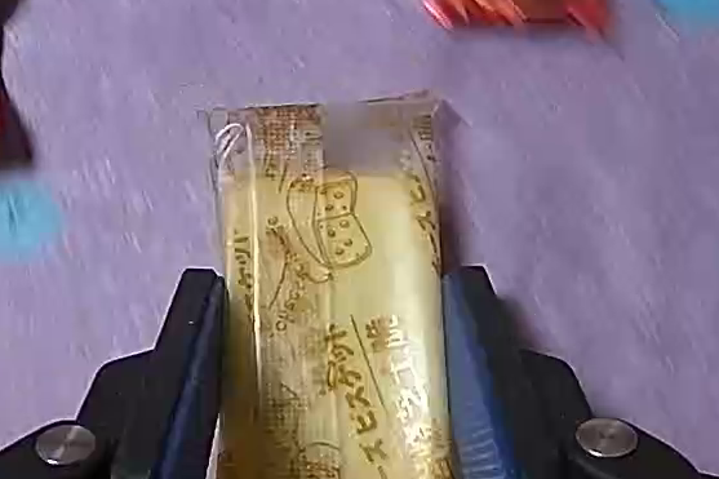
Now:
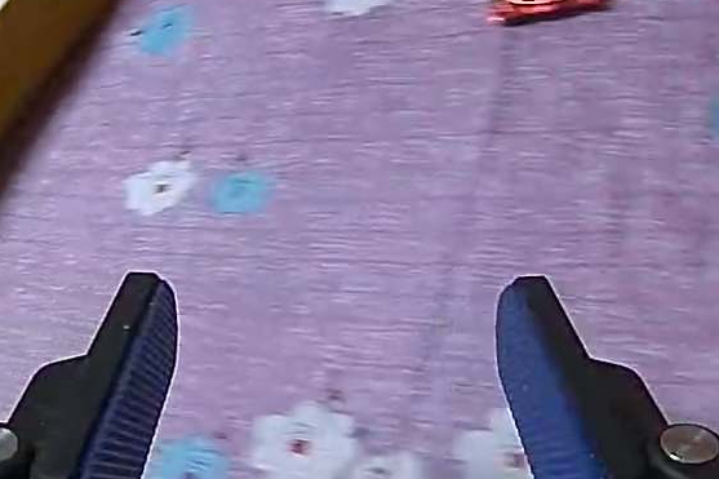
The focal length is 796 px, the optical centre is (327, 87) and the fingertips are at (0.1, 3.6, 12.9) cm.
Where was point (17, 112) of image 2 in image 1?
out of view
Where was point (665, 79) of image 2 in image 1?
[677, 184]
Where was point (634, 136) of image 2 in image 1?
[619, 276]
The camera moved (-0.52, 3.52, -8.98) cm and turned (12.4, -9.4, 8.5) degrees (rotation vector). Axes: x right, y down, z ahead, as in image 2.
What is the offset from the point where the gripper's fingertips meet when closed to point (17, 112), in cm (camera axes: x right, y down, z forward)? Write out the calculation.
Match in image 1: out of view, so can't triangulate
Estimated depth ≈ 30.7 cm
Right of the camera ≈ -12.6 cm
Down from the camera ≈ 1.0 cm
From the fingertips = (right, down, depth) - fingertips = (-12.6, 1.0, 30.7) - (0.1, 3.6, 12.9) = (-12.7, -2.6, 17.8) cm
Between the fingers? no
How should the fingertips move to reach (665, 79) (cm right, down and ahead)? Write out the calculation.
Match in image 1: (677, 184)
Lens distortion: large, but it has little effect on this depth
With the camera's turn undone = (677, 184) rotated by (-12.4, 9.4, -8.5) degrees = (895, 312)
Shift in y = 312 - 79 = 233 px
Pixels from centre = 312 - 87 = 225 px
Depth = (focal length × move down - pixels from centre × move ahead) / shift = (796 × 3.52 - 225 × (-8.98)) / 233 = (2801.92 - (-2020.5)) / 233 = 4822.42 / 233 = 20.7 cm
Right of the camera ≈ 9.4 cm
Down from the camera ≈ -0.2 cm
From the fingertips = (right, down, depth) - fingertips = (9.4, -0.2, 20.7) - (0.1, 3.6, 12.9) = (9.3, -3.8, 7.8) cm
Between the fingers? no
